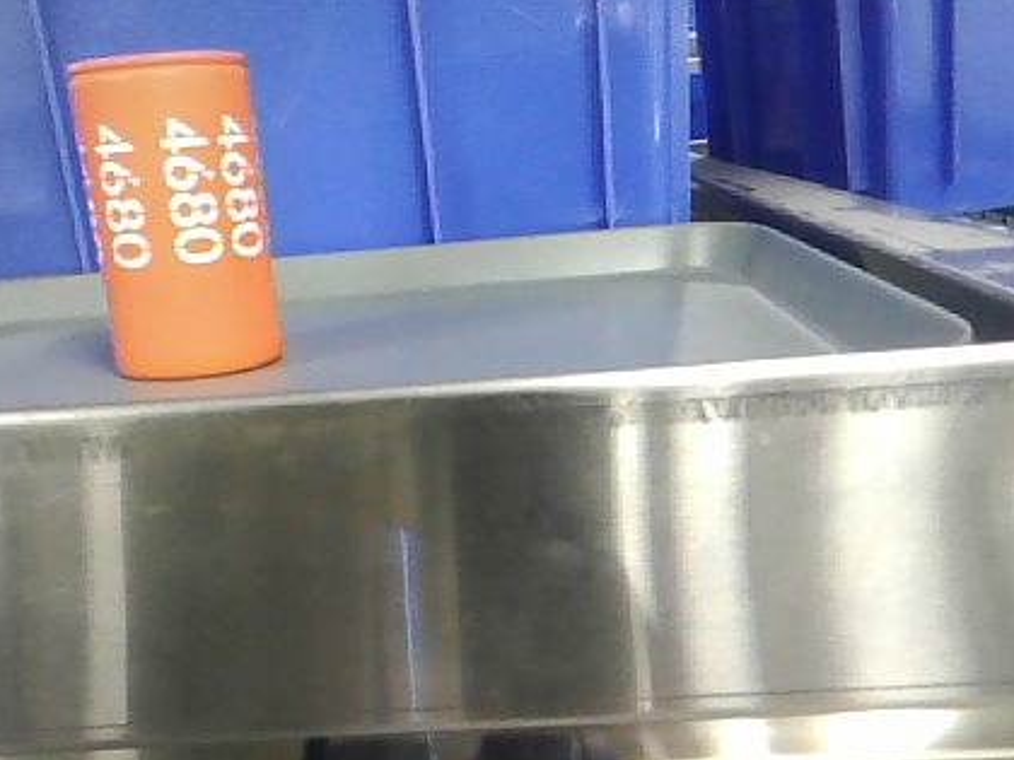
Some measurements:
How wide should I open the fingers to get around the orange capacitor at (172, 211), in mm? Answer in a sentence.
The width of the orange capacitor at (172, 211) is 46 millimetres.
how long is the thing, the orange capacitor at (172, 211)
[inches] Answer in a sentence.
In real life, the orange capacitor at (172, 211) is about 3.3 inches long.
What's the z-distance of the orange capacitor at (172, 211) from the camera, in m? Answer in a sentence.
In camera coordinates, the orange capacitor at (172, 211) has a depth of 0.311 metres.
